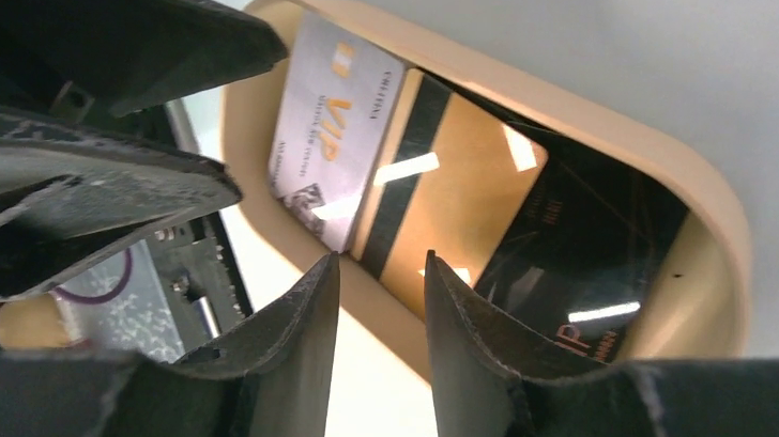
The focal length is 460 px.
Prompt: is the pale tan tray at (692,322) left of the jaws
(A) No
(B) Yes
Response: A

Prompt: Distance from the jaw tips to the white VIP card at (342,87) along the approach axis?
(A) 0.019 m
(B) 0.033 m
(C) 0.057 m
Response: C

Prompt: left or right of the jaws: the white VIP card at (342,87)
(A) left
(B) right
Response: A

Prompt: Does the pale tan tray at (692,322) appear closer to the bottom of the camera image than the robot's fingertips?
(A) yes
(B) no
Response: A

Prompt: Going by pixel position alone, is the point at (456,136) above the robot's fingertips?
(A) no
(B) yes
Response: B

